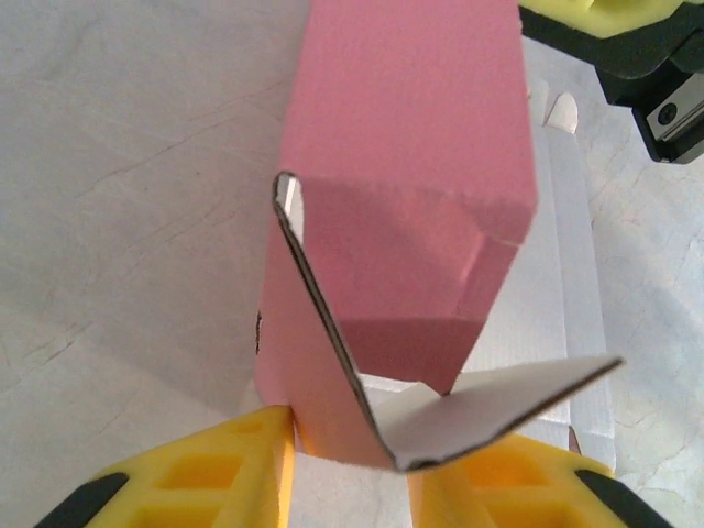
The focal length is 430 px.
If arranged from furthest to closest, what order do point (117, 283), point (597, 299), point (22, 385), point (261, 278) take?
point (597, 299) > point (261, 278) > point (117, 283) > point (22, 385)

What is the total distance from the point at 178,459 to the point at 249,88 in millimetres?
173

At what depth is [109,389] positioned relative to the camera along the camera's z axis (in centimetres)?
13.6

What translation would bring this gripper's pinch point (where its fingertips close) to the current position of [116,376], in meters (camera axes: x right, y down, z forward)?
(-0.075, 0.001, 0.046)

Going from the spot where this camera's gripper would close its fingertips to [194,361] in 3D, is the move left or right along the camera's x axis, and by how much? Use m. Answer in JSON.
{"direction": "left", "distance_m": 0.054}

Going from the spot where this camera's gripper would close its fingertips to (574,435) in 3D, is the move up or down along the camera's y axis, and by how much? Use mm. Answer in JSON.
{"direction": "down", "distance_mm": 50}

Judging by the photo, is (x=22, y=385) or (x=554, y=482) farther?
(x=22, y=385)

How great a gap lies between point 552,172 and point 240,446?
277 millimetres

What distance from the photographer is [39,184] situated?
0.482ft

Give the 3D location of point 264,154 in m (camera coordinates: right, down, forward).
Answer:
(-0.036, -0.049, 0.191)

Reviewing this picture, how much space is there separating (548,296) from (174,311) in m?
0.195

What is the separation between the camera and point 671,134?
0.401 feet

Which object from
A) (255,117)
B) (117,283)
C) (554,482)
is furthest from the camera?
(255,117)

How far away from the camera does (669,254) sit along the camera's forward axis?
31.5cm

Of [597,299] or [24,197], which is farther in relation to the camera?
[597,299]

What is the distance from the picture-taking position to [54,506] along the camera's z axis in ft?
0.399

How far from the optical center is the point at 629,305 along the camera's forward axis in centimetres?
27.2

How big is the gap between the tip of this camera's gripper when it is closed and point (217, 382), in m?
0.075

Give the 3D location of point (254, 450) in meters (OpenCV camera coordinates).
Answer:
(-0.015, 0.030, 0.071)

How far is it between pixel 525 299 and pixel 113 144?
208mm

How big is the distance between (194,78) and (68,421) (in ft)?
0.468

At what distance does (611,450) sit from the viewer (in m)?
0.224

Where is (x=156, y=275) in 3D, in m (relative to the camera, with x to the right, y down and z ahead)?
(-0.068, 0.004, 0.154)

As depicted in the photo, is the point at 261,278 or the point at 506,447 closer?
the point at 506,447

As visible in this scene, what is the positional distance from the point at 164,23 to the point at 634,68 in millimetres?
184

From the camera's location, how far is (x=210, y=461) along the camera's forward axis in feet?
0.233

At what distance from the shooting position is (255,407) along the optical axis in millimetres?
154
